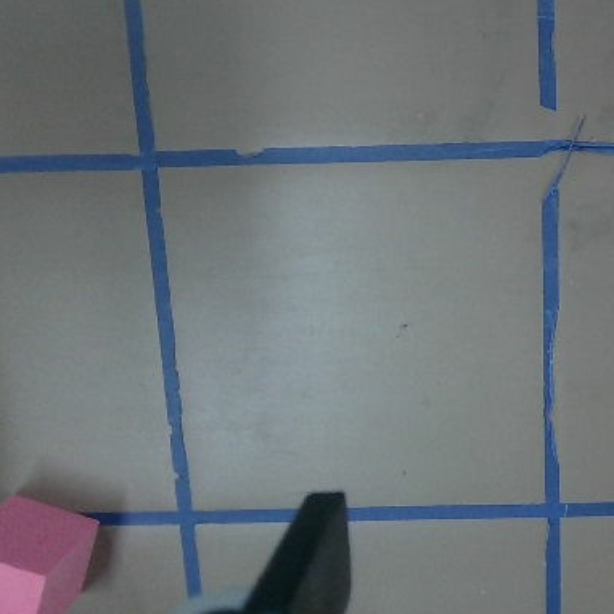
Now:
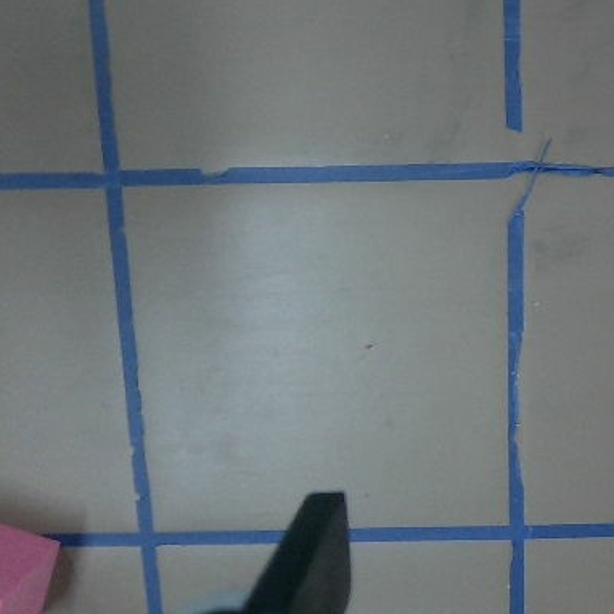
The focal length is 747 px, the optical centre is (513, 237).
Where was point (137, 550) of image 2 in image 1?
[176, 528]
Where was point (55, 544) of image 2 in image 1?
[94, 522]
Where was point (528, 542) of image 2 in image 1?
[563, 520]
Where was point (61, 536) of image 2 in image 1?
[101, 514]
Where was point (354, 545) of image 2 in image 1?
[390, 524]
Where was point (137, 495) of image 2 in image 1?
[176, 474]
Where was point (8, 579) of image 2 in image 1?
[51, 557]
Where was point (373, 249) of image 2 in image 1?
[408, 229]
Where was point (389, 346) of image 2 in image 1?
[425, 325]
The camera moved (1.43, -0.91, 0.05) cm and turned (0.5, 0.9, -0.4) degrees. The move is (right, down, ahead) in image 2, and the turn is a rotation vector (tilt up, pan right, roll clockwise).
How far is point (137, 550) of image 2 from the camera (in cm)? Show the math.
Same point in image 1: (176, 528)
Lens distortion: small
Corrected for the turn = (176, 528) rotated by (-0.5, -0.9, 0.4) degrees = (159, 535)
Disparity in x = 159 - 137 = 22 px
Pixels from centre = 159 - 513 = -354 px
Depth = (focal length * move right - pixels from centre * move ahead) / disparity = (747 * 1.43 - (-354) * 0.05) / 22 = (1068.21 - (-17.7)) / 22 = 1085.91 / 22 = 49.4 cm
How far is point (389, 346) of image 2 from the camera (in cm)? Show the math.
Same point in image 1: (425, 325)
Lens distortion: small
Corrected for the turn = (425, 325) rotated by (-0.5, -0.9, 0.4) degrees = (412, 331)
Disparity in x = 412 - 389 = 23 px
Pixels from centre = 412 - 513 = -101 px
Depth = (focal length * move right - pixels from centre * move ahead) / disparity = (747 * 1.43 - (-101) * 0.05) / 23 = (1068.21 - (-5.05)) / 23 = 1073.26 / 23 = 46.7 cm
